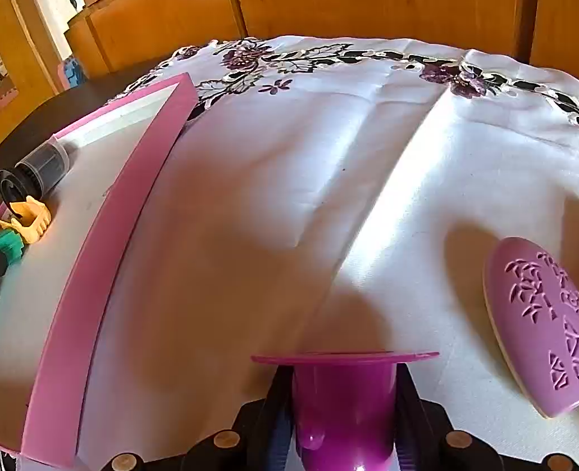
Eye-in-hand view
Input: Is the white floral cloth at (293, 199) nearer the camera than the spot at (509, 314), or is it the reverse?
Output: The spot at (509, 314)
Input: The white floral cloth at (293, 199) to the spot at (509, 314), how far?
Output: 119 mm
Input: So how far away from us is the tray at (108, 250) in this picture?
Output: 166 mm
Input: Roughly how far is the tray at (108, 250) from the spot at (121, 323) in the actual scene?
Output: 39 mm
